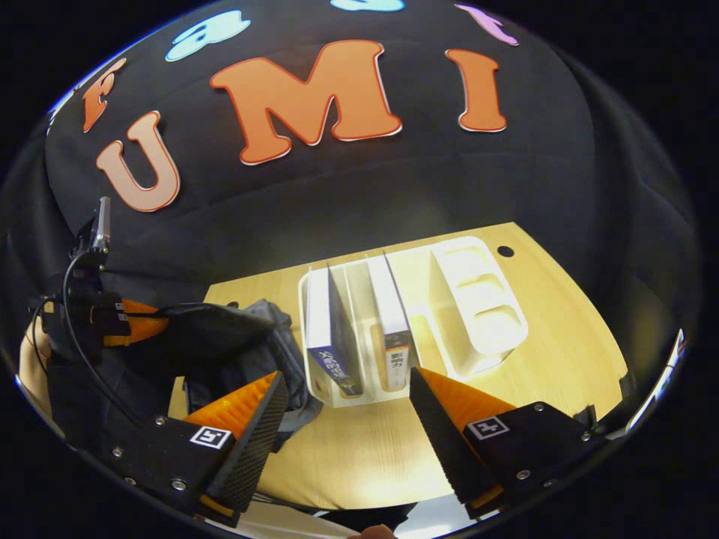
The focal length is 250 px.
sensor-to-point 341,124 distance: 411 millimetres
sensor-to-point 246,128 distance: 371 millimetres
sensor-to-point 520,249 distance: 620 millimetres
